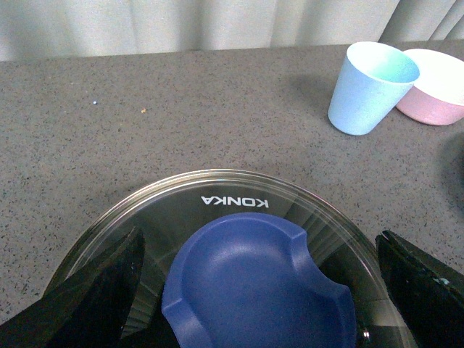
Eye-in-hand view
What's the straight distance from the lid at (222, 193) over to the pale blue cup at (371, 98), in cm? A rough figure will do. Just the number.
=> 22
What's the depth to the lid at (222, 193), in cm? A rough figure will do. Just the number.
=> 16
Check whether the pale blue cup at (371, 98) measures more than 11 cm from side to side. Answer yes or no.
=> no
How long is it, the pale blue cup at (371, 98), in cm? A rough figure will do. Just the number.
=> 10
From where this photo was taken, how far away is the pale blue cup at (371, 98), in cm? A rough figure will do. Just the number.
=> 29
